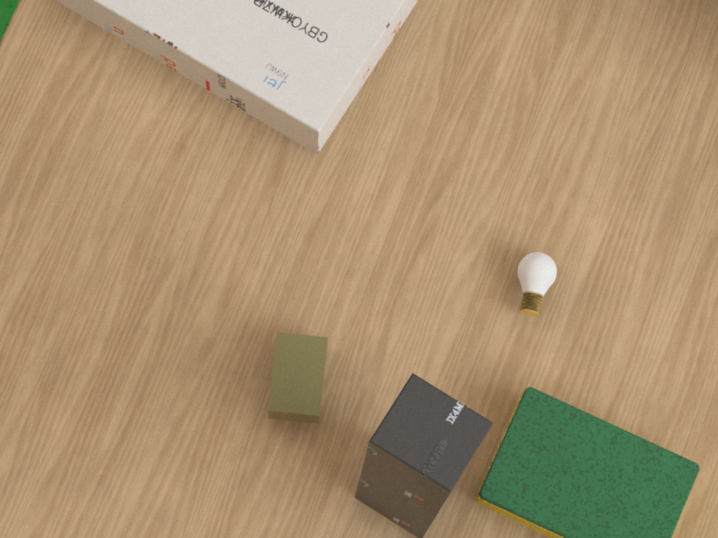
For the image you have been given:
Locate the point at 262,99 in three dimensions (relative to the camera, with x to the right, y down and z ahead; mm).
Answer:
(-56, -99, 1034)

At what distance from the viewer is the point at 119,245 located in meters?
1.048

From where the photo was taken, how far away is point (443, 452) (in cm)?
83.3

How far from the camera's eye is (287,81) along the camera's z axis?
1036mm

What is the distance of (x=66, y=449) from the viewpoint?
101.5cm

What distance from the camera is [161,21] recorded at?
3.423ft

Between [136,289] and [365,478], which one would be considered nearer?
[365,478]

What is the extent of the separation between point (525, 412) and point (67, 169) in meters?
0.307

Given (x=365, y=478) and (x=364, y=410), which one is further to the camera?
(x=364, y=410)

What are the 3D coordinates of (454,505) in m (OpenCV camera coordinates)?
(0.055, 0.135, 1.015)

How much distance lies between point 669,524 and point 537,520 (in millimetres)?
74

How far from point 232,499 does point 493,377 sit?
0.167 metres

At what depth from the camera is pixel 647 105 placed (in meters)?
1.085

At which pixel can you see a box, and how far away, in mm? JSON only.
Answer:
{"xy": [418, 455], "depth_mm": 833}

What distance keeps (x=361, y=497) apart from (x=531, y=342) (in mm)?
139

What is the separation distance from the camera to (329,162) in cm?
106.7

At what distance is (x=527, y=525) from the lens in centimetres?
100.5

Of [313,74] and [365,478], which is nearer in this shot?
[365,478]

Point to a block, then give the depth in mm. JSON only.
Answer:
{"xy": [297, 377], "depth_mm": 1006}
